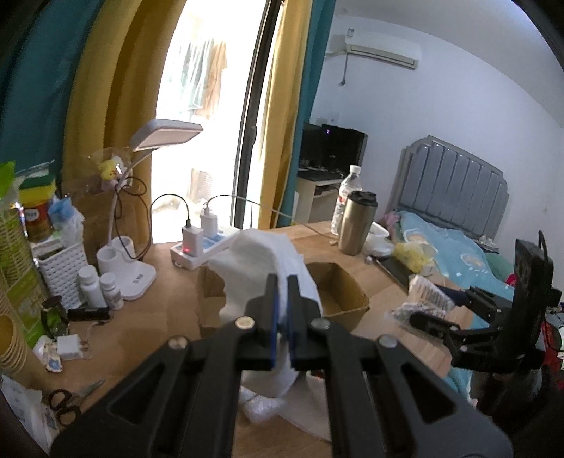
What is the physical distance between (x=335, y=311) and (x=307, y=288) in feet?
0.923

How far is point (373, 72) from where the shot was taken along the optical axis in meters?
1.689

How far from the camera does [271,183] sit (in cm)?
114.5

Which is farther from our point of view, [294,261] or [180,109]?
[180,109]

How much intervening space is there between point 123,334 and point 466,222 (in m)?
2.797

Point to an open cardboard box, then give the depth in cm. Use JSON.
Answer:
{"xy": [338, 292], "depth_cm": 39.7}

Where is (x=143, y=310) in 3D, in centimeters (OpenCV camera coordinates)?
(-23.2, 14.0, 29.5)

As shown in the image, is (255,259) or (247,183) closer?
(255,259)

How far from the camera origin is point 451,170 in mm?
1682

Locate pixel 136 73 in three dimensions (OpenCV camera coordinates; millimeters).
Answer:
(-347, -372, 331)

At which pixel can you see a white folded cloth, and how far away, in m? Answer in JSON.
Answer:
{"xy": [268, 268], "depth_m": 0.128}

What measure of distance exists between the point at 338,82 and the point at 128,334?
251.5cm

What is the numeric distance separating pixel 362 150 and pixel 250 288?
2035 mm

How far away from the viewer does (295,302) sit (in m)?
0.094

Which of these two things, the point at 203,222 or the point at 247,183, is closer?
the point at 203,222

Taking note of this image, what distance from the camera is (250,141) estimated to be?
1273 millimetres

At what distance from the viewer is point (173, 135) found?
233 millimetres

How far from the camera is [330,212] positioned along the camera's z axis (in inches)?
73.49

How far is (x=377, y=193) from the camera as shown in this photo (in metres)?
2.136
